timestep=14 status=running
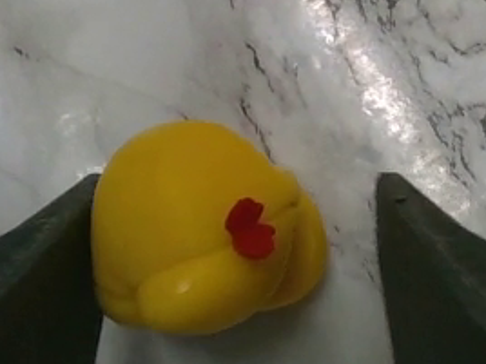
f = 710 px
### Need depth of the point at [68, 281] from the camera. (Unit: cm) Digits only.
11.6

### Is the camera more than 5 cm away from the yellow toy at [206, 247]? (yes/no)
yes

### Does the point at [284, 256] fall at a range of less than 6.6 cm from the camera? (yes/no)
no

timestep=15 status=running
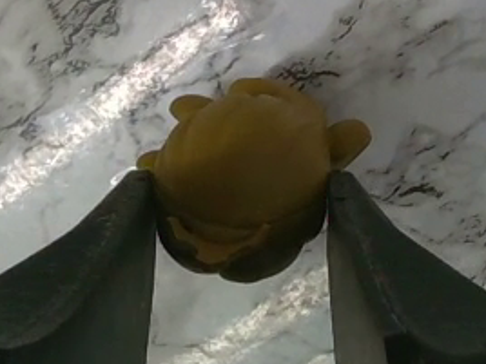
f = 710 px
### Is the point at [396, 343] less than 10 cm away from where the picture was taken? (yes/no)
yes

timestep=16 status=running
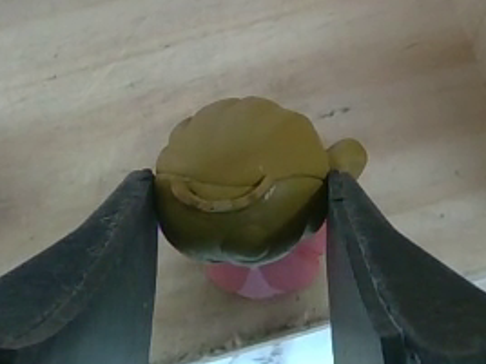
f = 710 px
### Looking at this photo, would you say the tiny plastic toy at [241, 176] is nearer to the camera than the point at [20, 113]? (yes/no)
yes

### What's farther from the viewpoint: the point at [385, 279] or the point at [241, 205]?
point at [241, 205]

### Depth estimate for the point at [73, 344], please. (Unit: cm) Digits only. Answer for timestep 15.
8.2

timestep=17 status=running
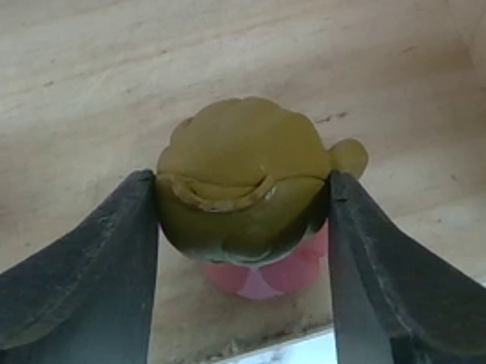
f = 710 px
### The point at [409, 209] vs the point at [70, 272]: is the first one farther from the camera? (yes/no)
yes

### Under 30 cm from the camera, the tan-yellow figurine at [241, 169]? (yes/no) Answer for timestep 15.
yes

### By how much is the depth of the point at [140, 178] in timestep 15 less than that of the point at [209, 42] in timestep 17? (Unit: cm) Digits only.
5.4

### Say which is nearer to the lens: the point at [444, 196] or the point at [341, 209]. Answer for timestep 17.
point at [341, 209]

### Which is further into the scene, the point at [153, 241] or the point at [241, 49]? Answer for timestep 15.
point at [241, 49]

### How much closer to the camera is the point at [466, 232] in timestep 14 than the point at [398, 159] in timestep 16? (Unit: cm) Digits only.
7.3

